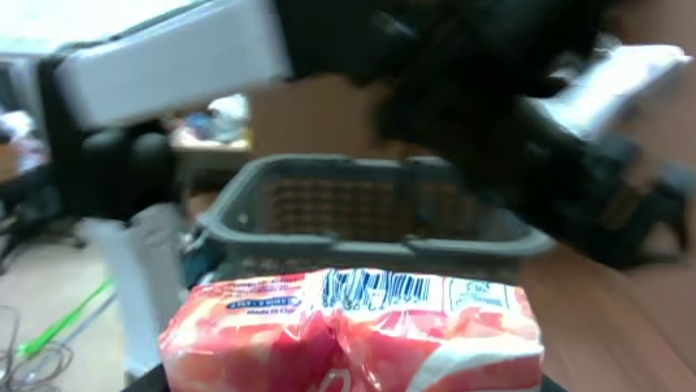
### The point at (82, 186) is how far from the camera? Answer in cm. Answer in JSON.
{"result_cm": 31.9}

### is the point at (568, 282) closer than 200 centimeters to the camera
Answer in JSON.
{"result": true}

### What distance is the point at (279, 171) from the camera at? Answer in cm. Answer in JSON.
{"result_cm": 70.6}

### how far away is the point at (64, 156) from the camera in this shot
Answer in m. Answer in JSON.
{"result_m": 0.311}

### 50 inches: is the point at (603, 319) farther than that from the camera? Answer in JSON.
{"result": false}

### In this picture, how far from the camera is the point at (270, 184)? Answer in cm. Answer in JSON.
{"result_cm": 69.8}

